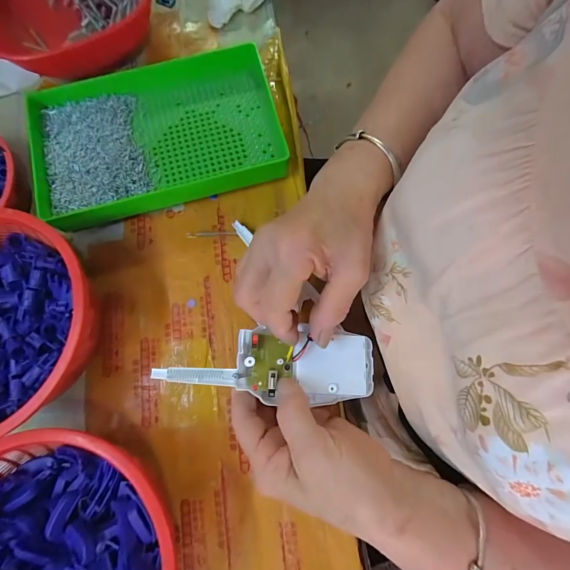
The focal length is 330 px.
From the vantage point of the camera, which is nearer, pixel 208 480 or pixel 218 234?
pixel 208 480

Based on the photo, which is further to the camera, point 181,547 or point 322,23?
point 322,23

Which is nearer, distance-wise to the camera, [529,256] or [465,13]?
[529,256]

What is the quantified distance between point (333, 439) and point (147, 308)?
0.214 m

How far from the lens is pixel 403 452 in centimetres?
28.5

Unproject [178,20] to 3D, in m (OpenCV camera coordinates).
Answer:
(-0.128, -0.319, 0.395)

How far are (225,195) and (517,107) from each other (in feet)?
0.826

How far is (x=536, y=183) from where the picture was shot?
0.508ft

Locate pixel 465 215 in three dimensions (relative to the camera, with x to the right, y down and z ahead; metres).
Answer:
(0.098, -0.038, 0.178)

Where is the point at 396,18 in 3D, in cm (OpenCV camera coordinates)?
(45.9, -110.2, 135.4)

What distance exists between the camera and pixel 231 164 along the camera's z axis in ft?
1.124

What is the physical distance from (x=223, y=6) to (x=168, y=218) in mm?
271

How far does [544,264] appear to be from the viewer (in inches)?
6.11

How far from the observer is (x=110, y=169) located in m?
0.329

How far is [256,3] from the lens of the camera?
393 millimetres

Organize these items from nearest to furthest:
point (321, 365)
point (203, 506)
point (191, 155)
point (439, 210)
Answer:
1. point (439, 210)
2. point (321, 365)
3. point (203, 506)
4. point (191, 155)

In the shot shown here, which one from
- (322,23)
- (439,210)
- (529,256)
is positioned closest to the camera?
(529,256)

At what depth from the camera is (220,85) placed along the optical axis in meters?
0.360

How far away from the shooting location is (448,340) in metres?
0.206

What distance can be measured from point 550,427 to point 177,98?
0.417m

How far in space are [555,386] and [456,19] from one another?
0.985 ft

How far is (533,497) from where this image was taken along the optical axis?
164mm

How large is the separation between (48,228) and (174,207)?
11.5cm
